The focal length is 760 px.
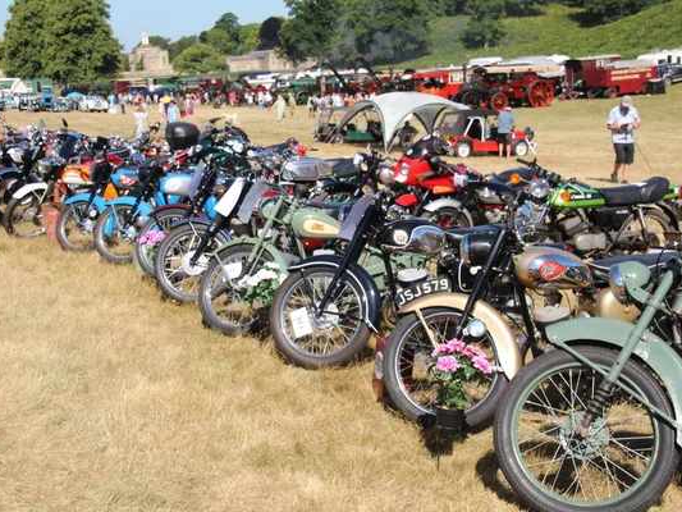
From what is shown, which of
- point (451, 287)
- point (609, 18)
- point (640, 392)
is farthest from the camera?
point (609, 18)

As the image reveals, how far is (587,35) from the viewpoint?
2541 inches

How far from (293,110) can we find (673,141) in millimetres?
22757

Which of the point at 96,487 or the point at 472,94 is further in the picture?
the point at 472,94

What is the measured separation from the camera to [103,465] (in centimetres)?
364

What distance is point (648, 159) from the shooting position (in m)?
17.4

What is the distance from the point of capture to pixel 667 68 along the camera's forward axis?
4104cm

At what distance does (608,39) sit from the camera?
61666 millimetres

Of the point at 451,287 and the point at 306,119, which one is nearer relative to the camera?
the point at 451,287

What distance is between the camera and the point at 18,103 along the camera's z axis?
49046mm

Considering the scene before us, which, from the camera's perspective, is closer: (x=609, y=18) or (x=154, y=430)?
(x=154, y=430)

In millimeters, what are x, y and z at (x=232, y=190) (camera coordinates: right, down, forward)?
(-804, -487, 5609)

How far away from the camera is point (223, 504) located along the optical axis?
333cm

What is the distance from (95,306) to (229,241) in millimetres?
1378

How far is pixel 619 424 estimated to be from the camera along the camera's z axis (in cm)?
358

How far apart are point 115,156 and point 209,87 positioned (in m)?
53.6

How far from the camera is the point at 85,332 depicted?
18.4 ft

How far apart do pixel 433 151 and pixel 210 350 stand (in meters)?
3.52

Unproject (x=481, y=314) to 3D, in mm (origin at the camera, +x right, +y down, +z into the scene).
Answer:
(690, 285, 3740)

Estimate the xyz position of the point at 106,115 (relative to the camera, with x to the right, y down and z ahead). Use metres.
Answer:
(-13.55, -8.11, 43.79)

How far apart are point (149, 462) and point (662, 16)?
66101mm

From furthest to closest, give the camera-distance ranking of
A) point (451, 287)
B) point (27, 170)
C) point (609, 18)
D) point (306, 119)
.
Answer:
1. point (609, 18)
2. point (306, 119)
3. point (27, 170)
4. point (451, 287)

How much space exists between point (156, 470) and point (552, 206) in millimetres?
4401
